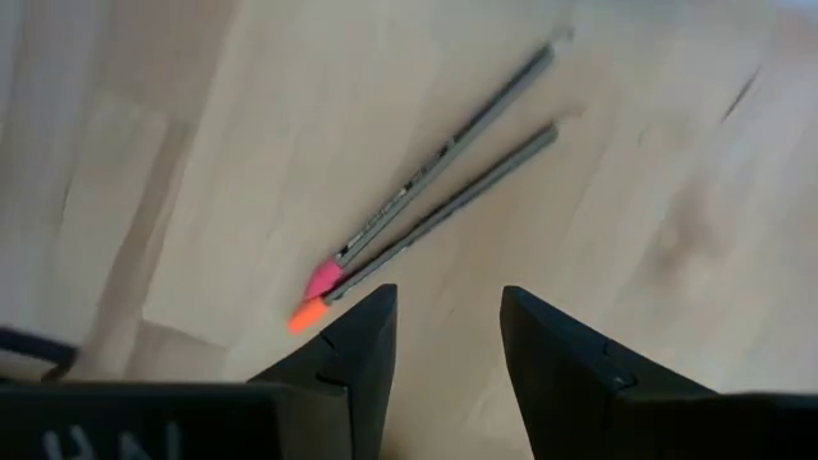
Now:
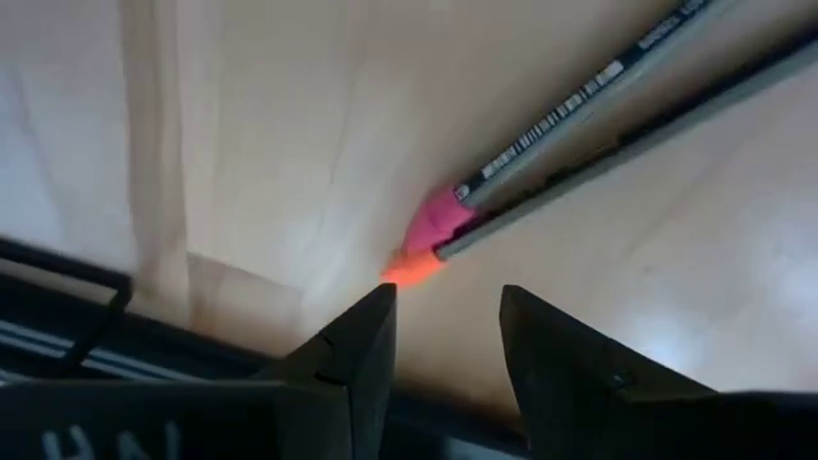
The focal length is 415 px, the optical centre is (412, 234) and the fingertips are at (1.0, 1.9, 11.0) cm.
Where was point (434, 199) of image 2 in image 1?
[321, 263]
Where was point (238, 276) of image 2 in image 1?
[179, 339]
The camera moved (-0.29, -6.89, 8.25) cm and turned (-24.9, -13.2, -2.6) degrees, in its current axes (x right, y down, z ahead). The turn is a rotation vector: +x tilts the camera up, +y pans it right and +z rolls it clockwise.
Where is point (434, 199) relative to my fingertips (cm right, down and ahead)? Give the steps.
Match in image 1: (321, 263)
Lens distortion: small
With the camera's turn undone = (321, 263) rotated by (24.9, 13.2, 2.6) degrees = (420, 74)
Disparity in y = 74 - 199 = -125 px
Pixels from centre = 74 - 234 = -160 px
Depth = (focal length * move down - pixels from centre * move ahead) / disparity = (415 * (-6.89) - (-160) * 8.25) / (-125) = (-2859.35 - (-1320)) / (-125) = -1539.35 / (-125) = 12.3 cm
Right of the camera = (x - centre x) * depth / focal length = (434 - 412) * 12.3 / 415 = 0.7 cm
Down from the camera = (y - centre y) * depth / focal length = (199 - 234) * 12.3 / 415 = -1.0 cm
From the fingertips = (right, down, depth) - fingertips = (0.7, -1.0, 12.3) - (1.0, 1.9, 11.0) = (-0.3, -2.9, 1.3) cm
Between the fingers? no
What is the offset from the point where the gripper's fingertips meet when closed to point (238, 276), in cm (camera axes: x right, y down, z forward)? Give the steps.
Match in image 1: (179, 339)
Lens distortion: small
With the camera's turn undone = (179, 339) rotated by (24.9, 13.2, 2.6) degrees = (294, 146)
Disparity in y = 146 - 276 = -130 px
Pixels from centre = 146 - 234 = -88 px
Depth = (focal length * move down - pixels from centre * move ahead) / disparity = (415 * (-6.89) - (-88) * 8.25) / (-130) = (-2859.35 - (-726)) / (-130) = -2133.35 / (-130) = 16.4 cm
Right of the camera = (x - centre x) * depth / focal length = (238 - 412) * 16.4 / 415 = -6.9 cm
Down from the camera = (y - centre y) * depth / focal length = (276 - 234) * 16.4 / 415 = 1.7 cm
From the fingertips = (right, down, depth) - fingertips = (-6.9, 1.7, 16.4) - (1.0, 1.9, 11.0) = (-7.9, -0.2, 5.4) cm
Between the fingers? no
